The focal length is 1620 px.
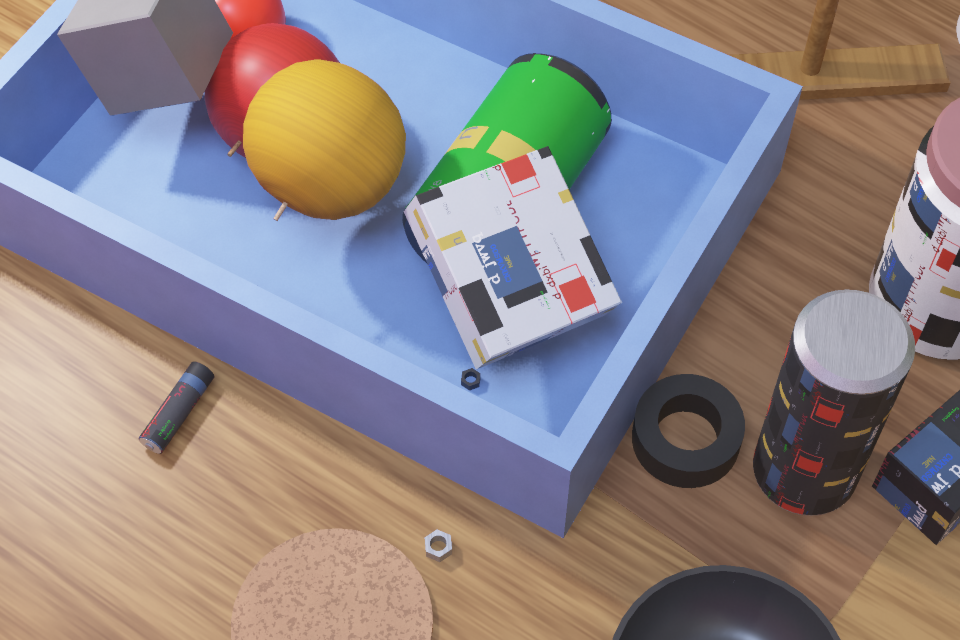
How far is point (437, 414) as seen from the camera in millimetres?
766

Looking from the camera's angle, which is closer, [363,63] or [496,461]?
[496,461]

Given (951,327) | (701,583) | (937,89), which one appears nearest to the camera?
(701,583)

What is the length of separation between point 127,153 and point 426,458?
26.3 centimetres

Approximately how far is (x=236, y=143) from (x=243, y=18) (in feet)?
0.264

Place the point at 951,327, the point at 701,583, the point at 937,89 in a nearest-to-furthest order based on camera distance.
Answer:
the point at 701,583 < the point at 951,327 < the point at 937,89

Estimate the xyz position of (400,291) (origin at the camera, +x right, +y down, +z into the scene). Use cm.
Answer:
(-4.3, -1.5, 87.5)

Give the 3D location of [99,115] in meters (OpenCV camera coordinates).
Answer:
(-0.220, -0.118, 0.938)

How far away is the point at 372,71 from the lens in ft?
3.133

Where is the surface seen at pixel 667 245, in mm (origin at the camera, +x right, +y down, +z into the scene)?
(103, -41, 890)

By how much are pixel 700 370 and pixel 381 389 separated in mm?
180

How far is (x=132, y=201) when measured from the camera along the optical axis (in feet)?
2.973

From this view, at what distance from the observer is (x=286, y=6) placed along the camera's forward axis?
3.220ft

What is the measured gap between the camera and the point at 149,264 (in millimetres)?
806

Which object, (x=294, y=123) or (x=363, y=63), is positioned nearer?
(x=294, y=123)

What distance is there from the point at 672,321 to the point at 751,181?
0.091 meters

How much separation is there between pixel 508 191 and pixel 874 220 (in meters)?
0.230

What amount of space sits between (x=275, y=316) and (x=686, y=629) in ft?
0.811

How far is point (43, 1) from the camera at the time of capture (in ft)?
3.244

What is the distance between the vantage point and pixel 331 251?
2.915 ft

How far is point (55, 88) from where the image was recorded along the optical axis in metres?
0.902

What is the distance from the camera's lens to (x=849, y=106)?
0.945m
